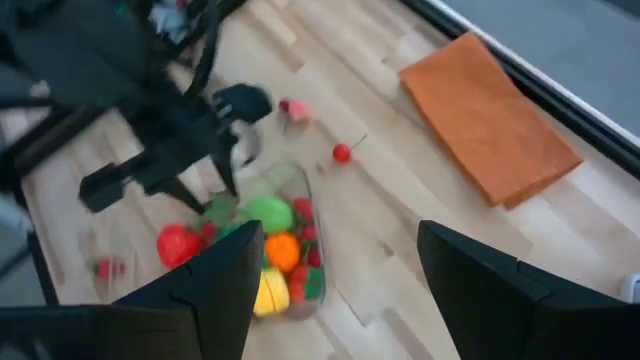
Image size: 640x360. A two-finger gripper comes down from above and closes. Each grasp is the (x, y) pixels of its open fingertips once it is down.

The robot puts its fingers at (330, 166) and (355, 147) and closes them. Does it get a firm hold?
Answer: Yes

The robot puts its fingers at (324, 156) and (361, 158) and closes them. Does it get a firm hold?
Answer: Yes

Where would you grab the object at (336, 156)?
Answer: [[327, 162], [357, 149]]

